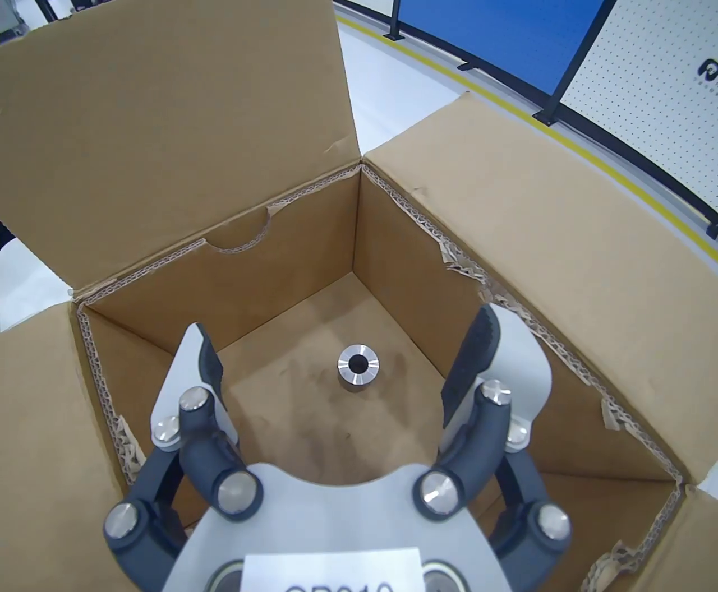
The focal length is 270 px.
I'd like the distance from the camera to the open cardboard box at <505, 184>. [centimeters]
I'd estimate 19 cm.
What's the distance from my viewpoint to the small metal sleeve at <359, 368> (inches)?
Around 10 in.
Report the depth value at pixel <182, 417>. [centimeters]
I'd say 8 cm.
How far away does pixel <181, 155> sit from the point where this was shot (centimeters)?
Somewhere near 16 cm.
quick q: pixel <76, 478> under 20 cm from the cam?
Yep
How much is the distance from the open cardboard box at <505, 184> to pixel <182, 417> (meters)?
Estimated: 0.23 m.
